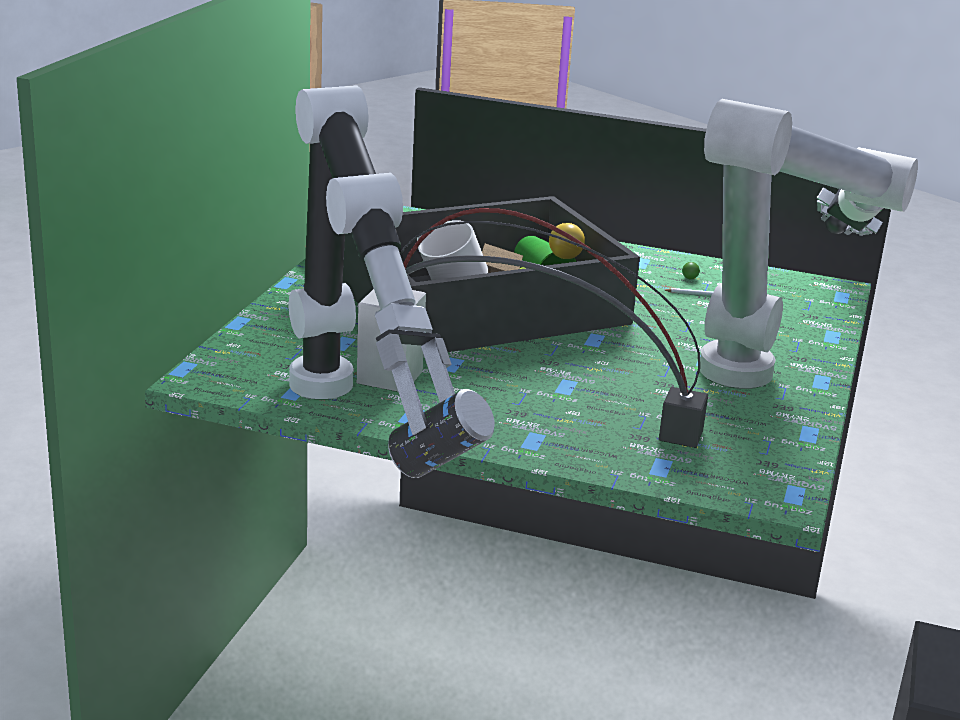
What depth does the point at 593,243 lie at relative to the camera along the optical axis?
2.417 meters

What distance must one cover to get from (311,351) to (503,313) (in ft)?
1.131

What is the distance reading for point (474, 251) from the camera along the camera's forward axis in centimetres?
223.3

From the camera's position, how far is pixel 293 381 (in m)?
2.063

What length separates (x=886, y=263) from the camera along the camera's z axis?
504.5 centimetres

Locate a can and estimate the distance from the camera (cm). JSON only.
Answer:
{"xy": [442, 434], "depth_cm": 167.0}

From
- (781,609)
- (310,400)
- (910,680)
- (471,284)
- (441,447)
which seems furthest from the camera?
(781,609)

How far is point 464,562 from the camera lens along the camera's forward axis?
3.218 meters

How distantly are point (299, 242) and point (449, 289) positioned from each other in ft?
2.546

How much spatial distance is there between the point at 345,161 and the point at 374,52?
5105 millimetres

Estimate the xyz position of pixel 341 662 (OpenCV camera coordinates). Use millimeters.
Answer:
(-278, 607, 2874)

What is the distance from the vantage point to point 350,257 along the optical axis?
2377mm

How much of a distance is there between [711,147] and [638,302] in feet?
1.793

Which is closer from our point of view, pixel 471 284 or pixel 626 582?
pixel 471 284

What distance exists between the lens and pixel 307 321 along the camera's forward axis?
200.0cm

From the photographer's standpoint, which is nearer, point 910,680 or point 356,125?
point 910,680

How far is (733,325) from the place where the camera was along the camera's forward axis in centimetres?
214.1

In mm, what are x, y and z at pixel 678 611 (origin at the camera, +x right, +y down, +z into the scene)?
(429, 544, 3097)
